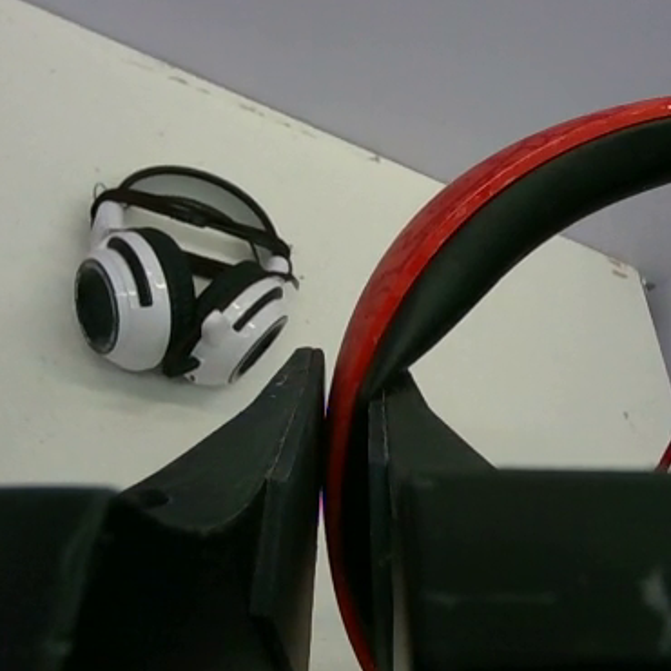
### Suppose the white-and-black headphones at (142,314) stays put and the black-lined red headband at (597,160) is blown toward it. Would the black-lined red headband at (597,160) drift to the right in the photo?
no

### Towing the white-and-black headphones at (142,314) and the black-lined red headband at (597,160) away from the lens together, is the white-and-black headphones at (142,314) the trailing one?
no

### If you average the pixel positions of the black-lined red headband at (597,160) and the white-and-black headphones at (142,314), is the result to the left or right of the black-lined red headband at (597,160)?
left

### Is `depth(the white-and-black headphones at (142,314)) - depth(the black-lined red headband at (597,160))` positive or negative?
positive

